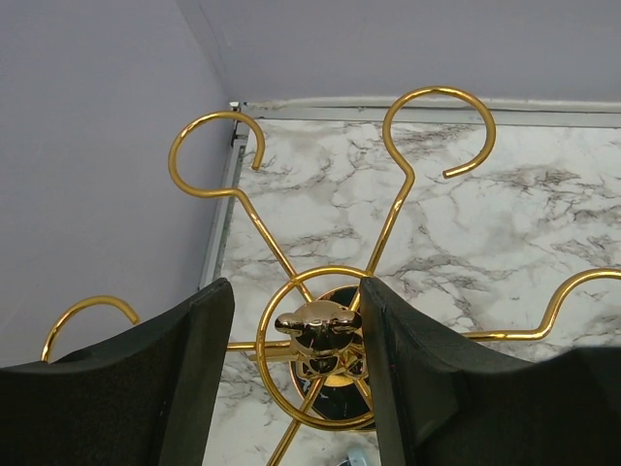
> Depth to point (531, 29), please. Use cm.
Somewhere near 41.6 centimetres.
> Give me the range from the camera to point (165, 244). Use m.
Looks like 0.439 metres.
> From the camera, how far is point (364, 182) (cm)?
Around 50.4 centimetres.
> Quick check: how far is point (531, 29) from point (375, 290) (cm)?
Best guess: 44.2 centimetres.
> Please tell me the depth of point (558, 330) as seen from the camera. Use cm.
Looks like 41.3 centimetres.
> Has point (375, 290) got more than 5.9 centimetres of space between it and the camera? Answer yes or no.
Yes
